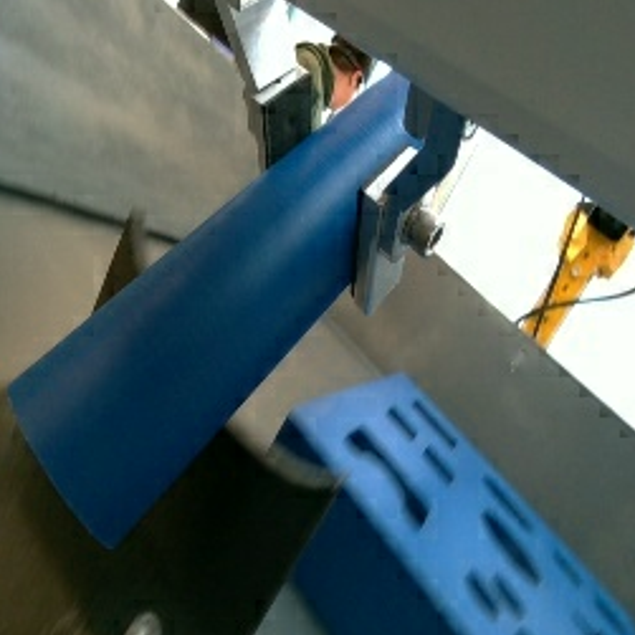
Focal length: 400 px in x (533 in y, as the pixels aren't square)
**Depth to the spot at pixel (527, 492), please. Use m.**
about 0.47 meters

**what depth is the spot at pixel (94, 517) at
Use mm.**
about 87 millimeters

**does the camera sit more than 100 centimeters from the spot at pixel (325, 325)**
no

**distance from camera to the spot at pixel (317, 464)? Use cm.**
about 19 centimeters

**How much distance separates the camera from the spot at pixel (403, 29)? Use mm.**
about 76 millimeters

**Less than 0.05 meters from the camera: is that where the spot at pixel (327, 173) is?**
no

